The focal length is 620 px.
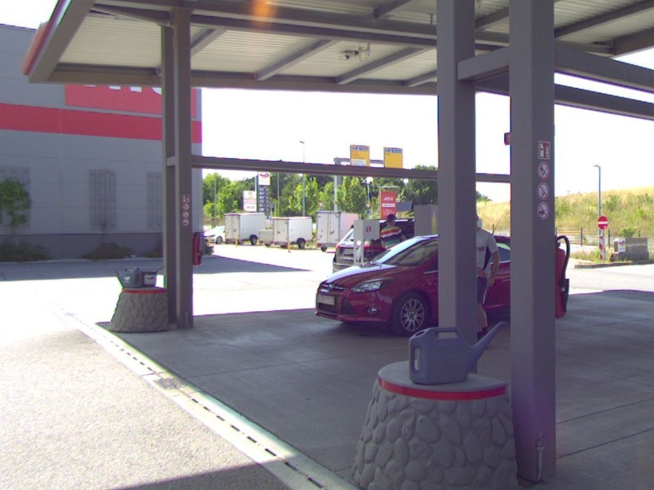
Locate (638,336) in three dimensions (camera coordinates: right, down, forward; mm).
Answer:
(4519, 1280, 8629)

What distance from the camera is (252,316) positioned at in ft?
35.6

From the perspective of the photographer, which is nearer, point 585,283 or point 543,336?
point 543,336

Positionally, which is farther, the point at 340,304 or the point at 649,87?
the point at 340,304

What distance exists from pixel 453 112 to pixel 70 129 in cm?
2648

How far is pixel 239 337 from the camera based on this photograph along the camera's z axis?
8881 millimetres

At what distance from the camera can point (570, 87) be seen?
15.5 ft

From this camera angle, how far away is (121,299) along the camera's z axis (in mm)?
9608

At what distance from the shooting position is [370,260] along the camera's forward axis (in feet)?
33.8

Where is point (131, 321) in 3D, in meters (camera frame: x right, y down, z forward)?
(-2.77, 1.06, 9.39)

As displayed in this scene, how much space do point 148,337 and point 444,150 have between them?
6.07 m

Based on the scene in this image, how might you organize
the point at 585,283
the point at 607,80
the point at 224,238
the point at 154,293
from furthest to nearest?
the point at 224,238 > the point at 585,283 > the point at 154,293 > the point at 607,80

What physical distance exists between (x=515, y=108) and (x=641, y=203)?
2376 inches

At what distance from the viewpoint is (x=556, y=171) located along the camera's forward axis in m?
3.61

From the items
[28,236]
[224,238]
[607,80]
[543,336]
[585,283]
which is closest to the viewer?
[607,80]

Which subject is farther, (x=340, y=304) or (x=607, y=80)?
(x=340, y=304)

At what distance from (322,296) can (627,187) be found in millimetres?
61964

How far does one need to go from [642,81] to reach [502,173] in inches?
350

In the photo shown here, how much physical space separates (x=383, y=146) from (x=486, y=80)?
60544 millimetres

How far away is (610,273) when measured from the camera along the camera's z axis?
20910 mm

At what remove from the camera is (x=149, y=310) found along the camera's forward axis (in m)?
9.45

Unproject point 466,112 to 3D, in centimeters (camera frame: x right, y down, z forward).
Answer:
(95, -87, 415)

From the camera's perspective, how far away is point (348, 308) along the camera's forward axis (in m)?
8.80
